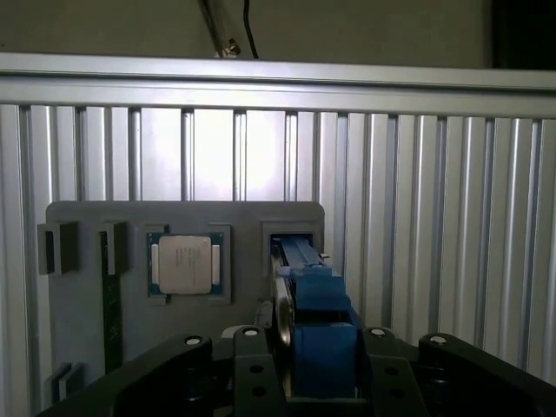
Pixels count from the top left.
* **the small square silver chip measured width:** 3.8 centimetres
